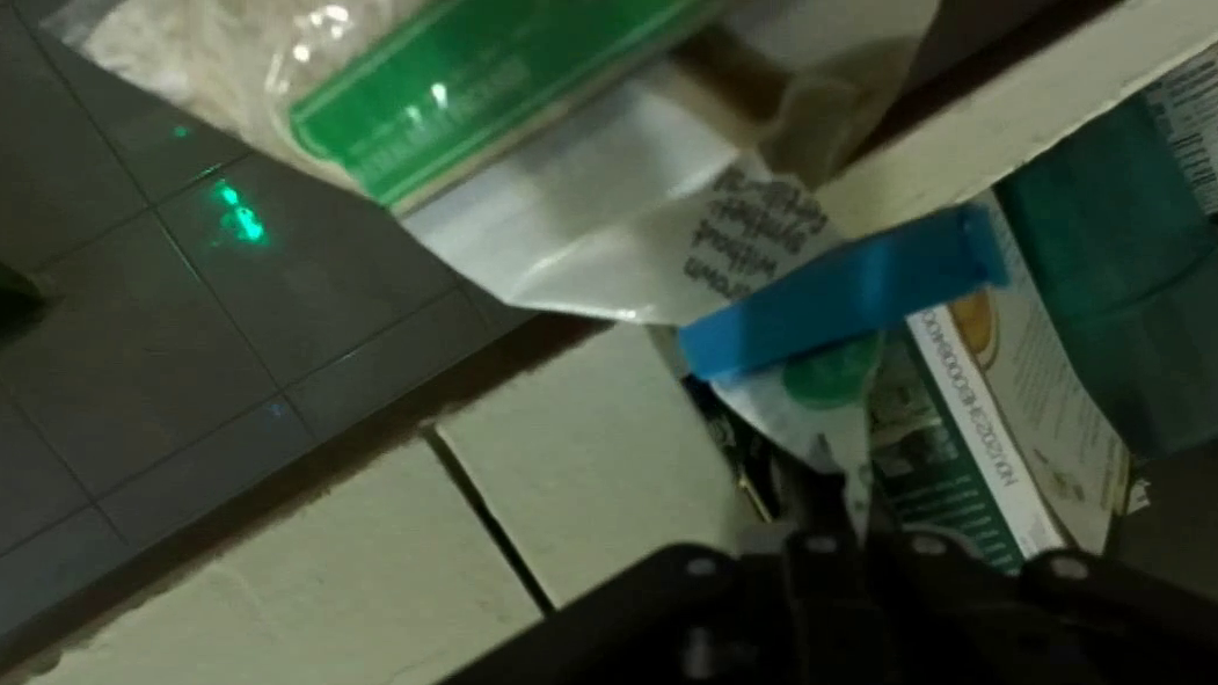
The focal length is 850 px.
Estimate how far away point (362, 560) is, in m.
0.16
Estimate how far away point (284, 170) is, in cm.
43.4
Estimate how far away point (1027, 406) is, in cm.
22.7
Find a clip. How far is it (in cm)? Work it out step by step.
Position in the image: (840, 299)
Endpoints: (826, 250), (856, 337)
Size in pixels = sqrt((856 - 826)**2 + (337 - 250)**2) = 92 px
True size ~ 1.4 cm
Depth = focal length * true size / size in pixels = 850 * 1.4 / 92 = 12.9 cm
